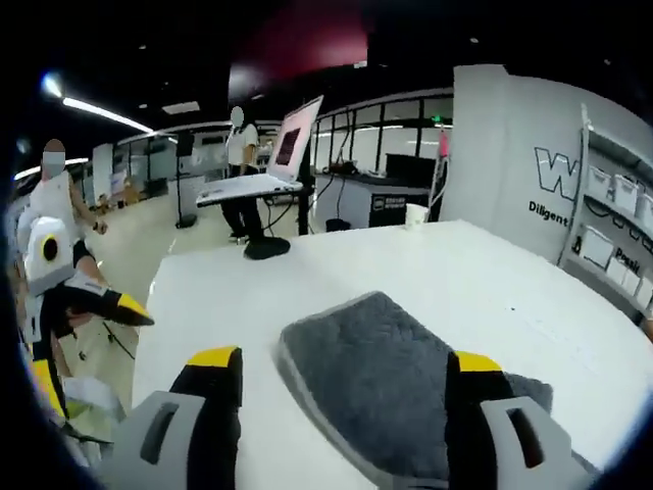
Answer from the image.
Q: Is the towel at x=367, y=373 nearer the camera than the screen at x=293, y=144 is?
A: yes
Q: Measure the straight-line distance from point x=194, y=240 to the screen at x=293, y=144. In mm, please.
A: 2705
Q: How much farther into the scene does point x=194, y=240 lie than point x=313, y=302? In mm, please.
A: 2191
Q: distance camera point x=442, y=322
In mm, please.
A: 294
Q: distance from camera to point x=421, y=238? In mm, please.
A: 653
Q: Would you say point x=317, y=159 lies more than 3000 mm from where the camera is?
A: yes
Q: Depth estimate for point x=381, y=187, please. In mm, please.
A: 2140
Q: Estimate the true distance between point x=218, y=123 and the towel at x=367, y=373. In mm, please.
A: 7320
